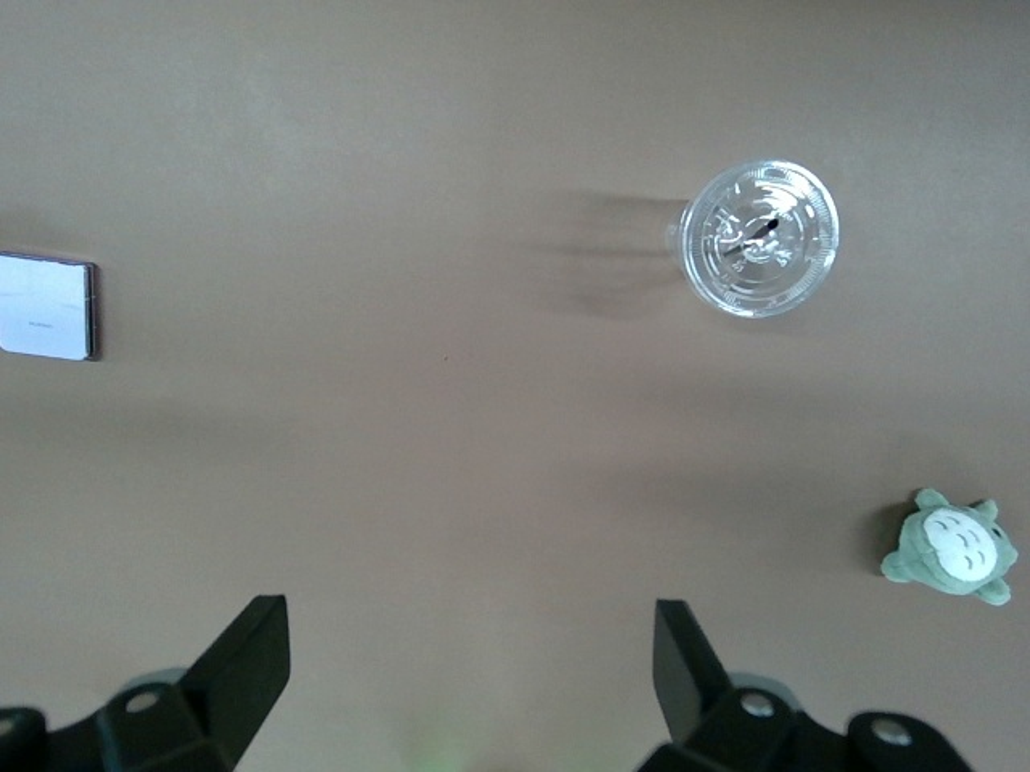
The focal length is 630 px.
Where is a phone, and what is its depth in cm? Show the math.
Location: (45, 306)
Opposite edges: (47, 358), (50, 258)
Size in pixels = sqrt((50 - 47)**2 + (358 - 258)**2) = 100 px
Physical size ~ 8.7 cm
Distance from the camera = focal length * physical size / size in pixels = 630 * 8.7 / 100 = 54.8 cm
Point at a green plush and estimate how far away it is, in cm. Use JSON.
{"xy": [953, 546], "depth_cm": 53.0}
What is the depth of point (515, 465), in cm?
58.1
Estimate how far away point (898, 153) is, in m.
0.51
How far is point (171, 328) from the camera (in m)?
0.55
